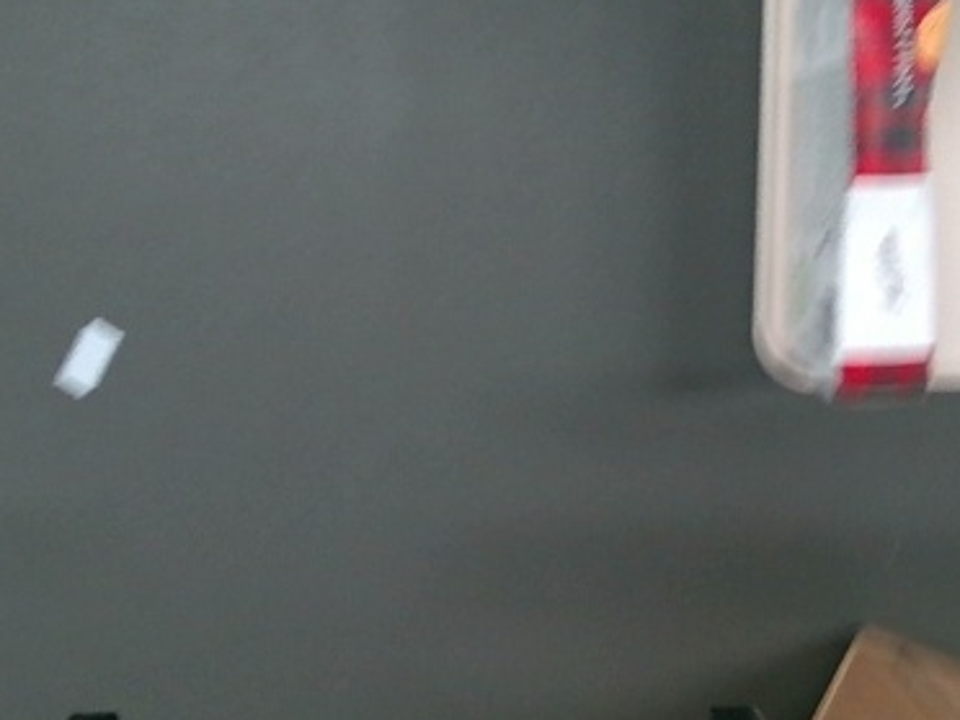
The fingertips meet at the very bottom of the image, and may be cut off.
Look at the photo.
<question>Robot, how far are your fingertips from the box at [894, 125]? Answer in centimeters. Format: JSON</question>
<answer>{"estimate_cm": 36.5}</answer>
